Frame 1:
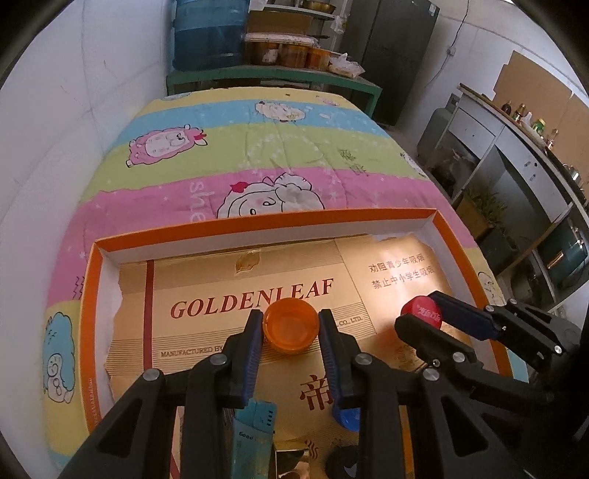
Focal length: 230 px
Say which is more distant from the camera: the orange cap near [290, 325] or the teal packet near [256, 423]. The orange cap
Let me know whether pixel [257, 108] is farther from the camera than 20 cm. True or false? True
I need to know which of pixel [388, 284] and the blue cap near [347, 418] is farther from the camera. Pixel [388, 284]
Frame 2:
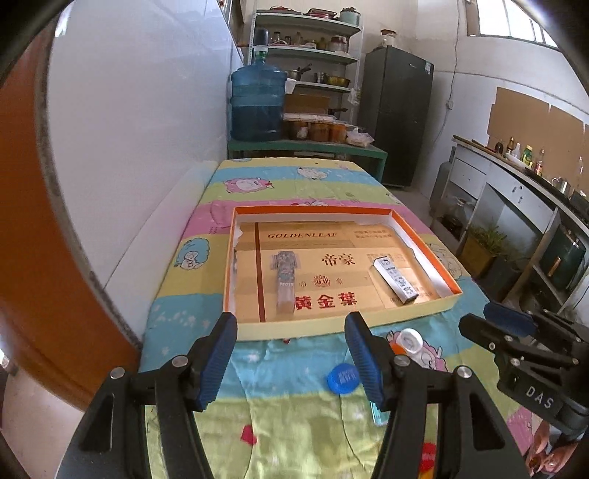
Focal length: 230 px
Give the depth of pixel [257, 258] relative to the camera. 30.4 cm
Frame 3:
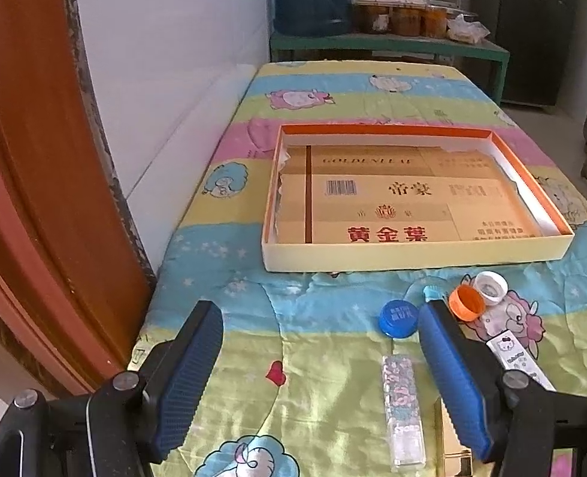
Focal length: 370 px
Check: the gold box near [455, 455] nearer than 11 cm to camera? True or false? False
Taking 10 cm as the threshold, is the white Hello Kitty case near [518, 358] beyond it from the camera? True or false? True
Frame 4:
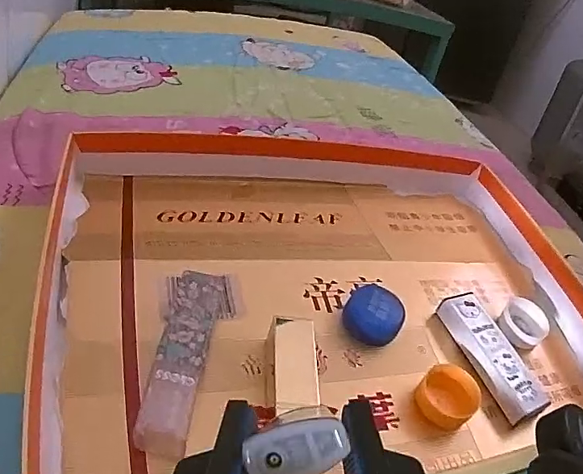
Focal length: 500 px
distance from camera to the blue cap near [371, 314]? 23.1 cm
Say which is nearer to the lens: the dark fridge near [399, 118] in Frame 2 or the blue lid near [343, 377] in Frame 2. The blue lid
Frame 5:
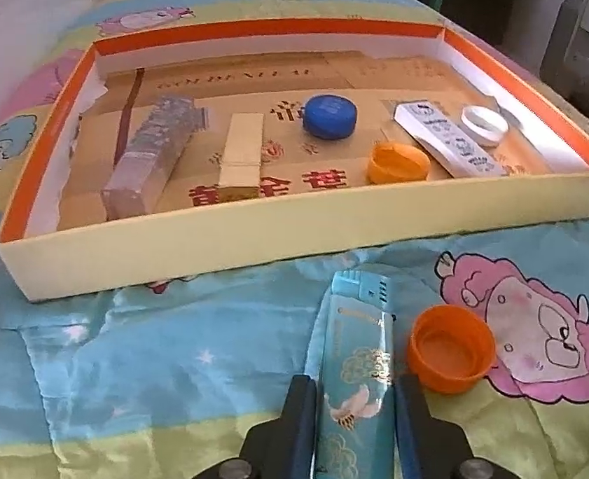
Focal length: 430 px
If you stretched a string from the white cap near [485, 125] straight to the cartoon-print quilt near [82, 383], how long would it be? 25.2 cm
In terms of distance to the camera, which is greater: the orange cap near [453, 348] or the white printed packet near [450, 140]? The white printed packet
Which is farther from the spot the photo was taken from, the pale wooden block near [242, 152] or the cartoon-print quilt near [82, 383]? The pale wooden block
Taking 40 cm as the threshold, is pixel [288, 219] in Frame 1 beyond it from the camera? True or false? False
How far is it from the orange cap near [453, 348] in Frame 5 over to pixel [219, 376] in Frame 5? 8.1 cm
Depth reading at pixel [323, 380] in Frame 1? 12.0 cm
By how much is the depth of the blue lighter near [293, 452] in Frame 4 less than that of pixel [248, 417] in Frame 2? 5.9 cm
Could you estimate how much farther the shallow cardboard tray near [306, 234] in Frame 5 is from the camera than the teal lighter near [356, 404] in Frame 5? 5.3 cm
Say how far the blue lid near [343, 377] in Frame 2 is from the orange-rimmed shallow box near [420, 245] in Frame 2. 25.8 cm
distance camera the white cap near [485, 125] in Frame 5 24.3 cm
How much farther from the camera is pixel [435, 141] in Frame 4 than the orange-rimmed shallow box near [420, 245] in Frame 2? 13.3 cm
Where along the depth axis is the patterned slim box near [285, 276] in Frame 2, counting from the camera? 25.8 cm
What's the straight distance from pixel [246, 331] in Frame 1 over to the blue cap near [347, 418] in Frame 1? 7.5 cm
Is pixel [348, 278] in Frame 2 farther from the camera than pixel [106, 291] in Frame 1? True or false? True
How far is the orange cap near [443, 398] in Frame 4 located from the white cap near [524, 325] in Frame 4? 8.6 cm
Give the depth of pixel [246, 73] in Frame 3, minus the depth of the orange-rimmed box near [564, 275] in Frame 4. 42.2 cm
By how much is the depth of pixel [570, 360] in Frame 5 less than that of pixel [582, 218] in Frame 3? 20.9 cm
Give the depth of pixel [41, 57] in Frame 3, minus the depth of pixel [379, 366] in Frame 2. 8.3 cm
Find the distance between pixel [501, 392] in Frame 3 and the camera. 7.1 cm
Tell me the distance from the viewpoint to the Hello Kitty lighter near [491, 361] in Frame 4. 22.9 cm
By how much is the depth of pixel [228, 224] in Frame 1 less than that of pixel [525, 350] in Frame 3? 8.3 cm
